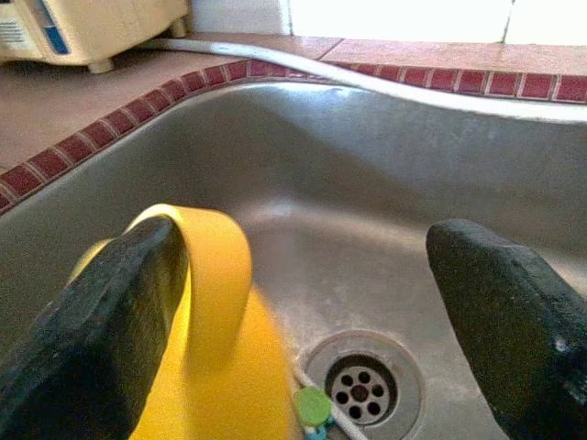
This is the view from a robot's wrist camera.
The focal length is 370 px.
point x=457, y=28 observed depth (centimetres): 30.0
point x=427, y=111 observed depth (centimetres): 25.4
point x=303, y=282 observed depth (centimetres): 33.6
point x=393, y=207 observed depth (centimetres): 32.1
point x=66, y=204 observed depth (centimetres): 23.7
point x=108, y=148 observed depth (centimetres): 25.7
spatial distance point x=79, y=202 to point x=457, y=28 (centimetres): 32.0
